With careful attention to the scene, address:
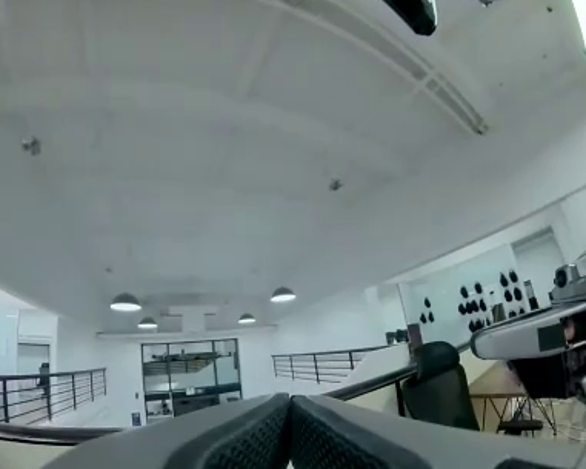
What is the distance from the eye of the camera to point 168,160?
2.67 m

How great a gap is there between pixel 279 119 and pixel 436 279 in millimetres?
4663

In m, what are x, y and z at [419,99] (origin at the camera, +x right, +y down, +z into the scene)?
(1.461, -1.643, 2.476)

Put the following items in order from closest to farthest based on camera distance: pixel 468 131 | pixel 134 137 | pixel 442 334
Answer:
1. pixel 134 137
2. pixel 468 131
3. pixel 442 334

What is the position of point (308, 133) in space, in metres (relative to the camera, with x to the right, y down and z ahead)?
(0.187, -1.235, 2.800)

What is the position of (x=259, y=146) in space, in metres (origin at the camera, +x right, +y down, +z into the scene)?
(-0.407, -1.089, 2.852)

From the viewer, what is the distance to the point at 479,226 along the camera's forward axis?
8.587 feet

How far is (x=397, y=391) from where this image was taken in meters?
0.95

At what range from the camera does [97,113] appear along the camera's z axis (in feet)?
6.21

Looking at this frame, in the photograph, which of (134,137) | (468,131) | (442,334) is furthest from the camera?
(442,334)

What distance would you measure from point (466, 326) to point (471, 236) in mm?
2605

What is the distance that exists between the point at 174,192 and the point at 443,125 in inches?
148.96

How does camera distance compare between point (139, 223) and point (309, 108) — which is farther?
point (139, 223)

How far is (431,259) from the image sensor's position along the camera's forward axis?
3.16 m

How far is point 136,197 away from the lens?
295.7 cm

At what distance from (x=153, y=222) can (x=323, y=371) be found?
4916mm

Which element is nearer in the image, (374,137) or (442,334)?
(374,137)

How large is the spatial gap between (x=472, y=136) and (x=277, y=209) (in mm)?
3131

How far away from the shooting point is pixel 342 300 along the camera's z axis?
198.75 inches

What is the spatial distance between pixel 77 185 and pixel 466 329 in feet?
23.51

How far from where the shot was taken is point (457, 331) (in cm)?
410.8

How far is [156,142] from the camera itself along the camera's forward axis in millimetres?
2417

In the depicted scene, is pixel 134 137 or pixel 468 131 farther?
pixel 468 131
